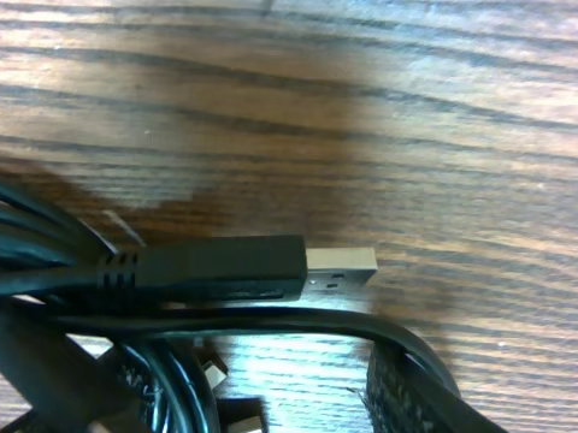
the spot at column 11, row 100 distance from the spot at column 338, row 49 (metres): 0.071
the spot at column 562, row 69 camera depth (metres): 0.081
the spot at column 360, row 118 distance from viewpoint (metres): 0.084
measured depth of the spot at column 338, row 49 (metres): 0.079
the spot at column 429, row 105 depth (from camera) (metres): 0.083
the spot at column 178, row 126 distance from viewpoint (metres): 0.083
